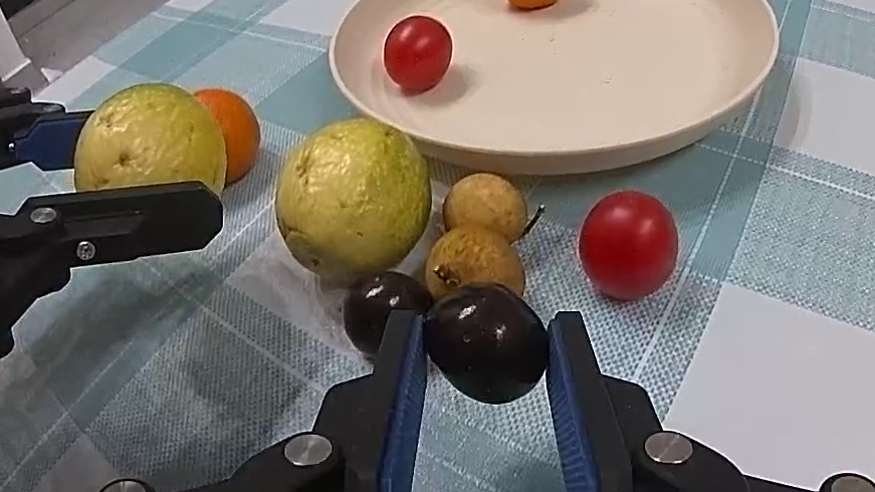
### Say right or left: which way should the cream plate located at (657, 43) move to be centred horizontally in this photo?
left

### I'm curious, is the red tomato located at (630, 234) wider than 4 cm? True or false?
False.

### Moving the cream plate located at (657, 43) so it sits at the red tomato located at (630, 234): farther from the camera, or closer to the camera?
closer

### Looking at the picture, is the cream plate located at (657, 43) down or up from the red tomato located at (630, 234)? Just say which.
up

